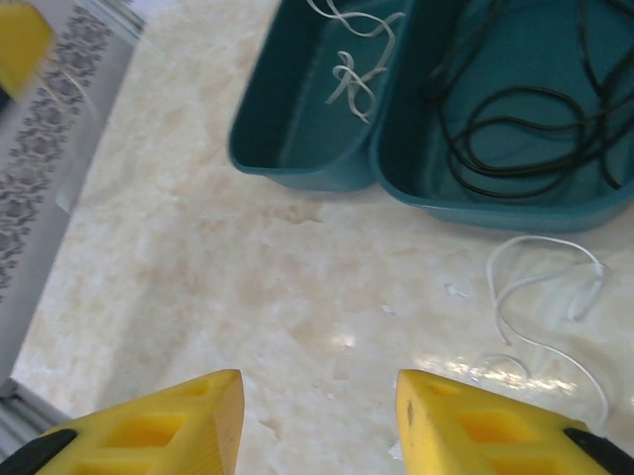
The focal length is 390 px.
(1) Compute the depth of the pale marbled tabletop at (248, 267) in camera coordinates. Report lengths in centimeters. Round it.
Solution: 40
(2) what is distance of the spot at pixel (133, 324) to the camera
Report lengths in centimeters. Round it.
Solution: 47
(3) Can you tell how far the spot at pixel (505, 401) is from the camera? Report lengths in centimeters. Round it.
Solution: 7
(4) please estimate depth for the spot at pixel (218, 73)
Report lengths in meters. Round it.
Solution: 0.55
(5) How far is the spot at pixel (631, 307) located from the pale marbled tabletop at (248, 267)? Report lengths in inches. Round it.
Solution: 12
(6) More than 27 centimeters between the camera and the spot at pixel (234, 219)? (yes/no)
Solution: yes
